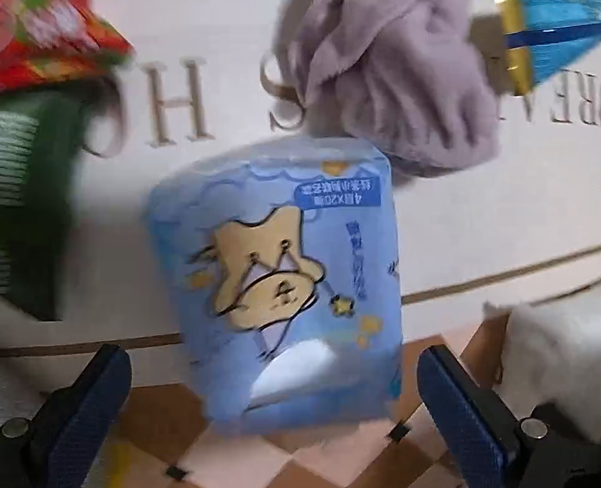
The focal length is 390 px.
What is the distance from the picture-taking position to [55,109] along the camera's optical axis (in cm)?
10.2

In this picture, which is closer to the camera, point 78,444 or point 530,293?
point 78,444

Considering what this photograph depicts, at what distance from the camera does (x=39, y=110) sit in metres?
0.098

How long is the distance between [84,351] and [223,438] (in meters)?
0.084

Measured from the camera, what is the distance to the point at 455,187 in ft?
0.531

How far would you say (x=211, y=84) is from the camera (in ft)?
0.415

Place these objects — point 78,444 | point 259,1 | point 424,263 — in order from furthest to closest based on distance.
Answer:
point 424,263 → point 259,1 → point 78,444

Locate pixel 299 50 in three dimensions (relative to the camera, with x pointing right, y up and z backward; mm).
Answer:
(1, 68, -123)

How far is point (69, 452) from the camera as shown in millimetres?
64

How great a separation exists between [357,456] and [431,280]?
0.385 feet

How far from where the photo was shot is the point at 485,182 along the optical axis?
16.5cm

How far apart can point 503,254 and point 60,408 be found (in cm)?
19.8

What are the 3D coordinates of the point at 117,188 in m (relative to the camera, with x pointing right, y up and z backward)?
(-0.067, 0.021, -0.129)

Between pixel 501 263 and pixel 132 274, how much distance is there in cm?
17.6

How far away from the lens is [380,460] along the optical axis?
210 millimetres

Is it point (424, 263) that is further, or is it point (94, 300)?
point (424, 263)

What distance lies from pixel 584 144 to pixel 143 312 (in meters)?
0.251

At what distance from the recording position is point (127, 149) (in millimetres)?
126

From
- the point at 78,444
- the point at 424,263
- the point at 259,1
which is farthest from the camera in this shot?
the point at 424,263

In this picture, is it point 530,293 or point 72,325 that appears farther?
point 530,293

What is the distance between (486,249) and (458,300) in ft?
0.095

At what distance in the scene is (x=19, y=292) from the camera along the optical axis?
11.2 centimetres

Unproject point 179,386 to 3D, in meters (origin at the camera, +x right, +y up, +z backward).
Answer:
(-0.055, -0.066, -0.162)
